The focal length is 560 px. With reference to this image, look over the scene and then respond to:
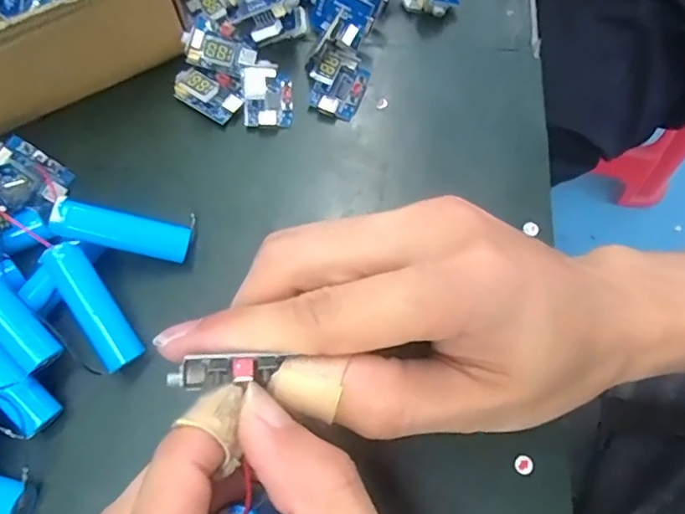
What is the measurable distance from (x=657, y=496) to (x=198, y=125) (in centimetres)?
35.5

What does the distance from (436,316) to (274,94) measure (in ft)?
0.517

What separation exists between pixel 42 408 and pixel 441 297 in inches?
5.97

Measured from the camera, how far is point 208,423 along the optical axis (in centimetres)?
12.7

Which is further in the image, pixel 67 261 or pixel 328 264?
pixel 67 261

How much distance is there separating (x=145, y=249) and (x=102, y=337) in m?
0.037

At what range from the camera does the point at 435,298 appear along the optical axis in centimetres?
13.7

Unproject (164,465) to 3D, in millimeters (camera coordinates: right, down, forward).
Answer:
(-38, 45, 120)

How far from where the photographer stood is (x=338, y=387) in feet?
0.458

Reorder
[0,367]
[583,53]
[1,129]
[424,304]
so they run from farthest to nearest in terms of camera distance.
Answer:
[583,53], [1,129], [0,367], [424,304]

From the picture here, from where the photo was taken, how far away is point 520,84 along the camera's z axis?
26.3 centimetres

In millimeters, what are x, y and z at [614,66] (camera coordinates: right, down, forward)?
(217, -152, 448)

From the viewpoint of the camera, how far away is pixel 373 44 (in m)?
0.273

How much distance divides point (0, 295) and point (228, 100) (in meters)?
0.123

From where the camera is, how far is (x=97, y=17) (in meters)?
0.222

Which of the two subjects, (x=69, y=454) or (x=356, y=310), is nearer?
(x=356, y=310)

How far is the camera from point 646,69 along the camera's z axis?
46.0 centimetres

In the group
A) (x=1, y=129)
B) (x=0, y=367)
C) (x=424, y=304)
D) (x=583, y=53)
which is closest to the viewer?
(x=424, y=304)

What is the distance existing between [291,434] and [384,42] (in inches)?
8.14

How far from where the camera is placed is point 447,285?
137 millimetres

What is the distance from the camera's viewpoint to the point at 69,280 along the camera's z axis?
206 millimetres

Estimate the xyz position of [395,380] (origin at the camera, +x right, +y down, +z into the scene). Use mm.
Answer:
(14, 31, 143)

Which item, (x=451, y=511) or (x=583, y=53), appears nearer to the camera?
(x=451, y=511)
